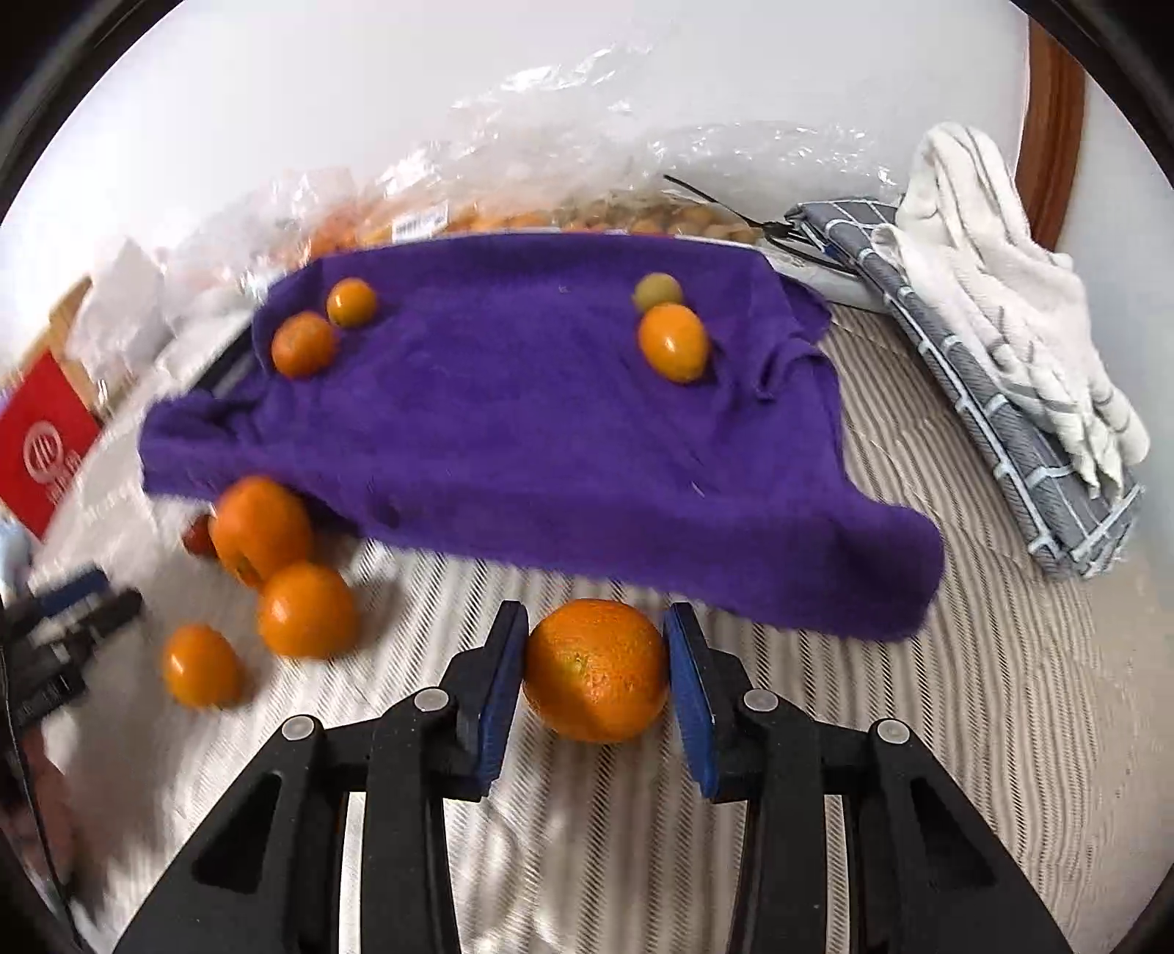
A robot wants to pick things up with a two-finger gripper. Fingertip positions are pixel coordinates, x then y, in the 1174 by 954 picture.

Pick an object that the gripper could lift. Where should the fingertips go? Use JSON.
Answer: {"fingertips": [[614, 352], [728, 366]]}

